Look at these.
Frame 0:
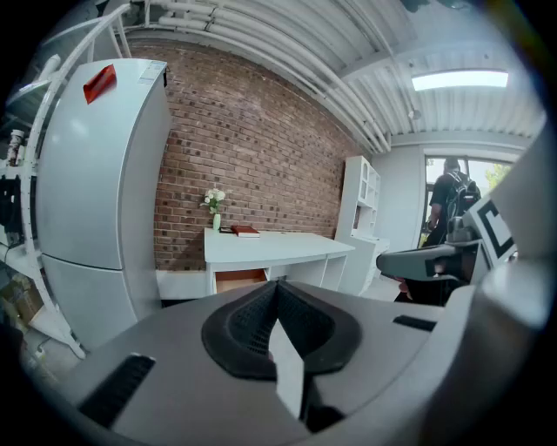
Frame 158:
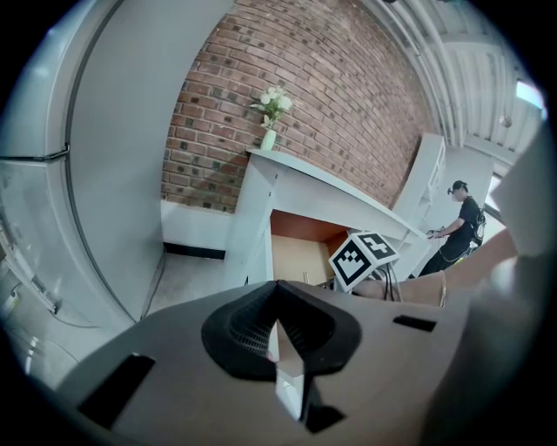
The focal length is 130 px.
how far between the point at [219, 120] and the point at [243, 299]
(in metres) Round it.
0.74 meters
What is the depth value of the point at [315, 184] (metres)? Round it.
0.23 meters
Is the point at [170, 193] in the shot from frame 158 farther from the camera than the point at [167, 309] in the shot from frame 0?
Yes
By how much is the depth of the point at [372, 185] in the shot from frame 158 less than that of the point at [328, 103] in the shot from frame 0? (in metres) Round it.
0.35 meters
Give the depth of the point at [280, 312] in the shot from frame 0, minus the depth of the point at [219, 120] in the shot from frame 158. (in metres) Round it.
-0.41 meters
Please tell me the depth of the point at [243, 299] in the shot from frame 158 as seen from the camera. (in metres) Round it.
0.08 meters
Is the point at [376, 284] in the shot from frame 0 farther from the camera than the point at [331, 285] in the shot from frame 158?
Yes
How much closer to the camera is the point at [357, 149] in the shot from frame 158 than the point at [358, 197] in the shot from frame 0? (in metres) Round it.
0.87 meters
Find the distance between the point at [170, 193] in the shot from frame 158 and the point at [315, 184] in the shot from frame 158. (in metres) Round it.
0.75 meters
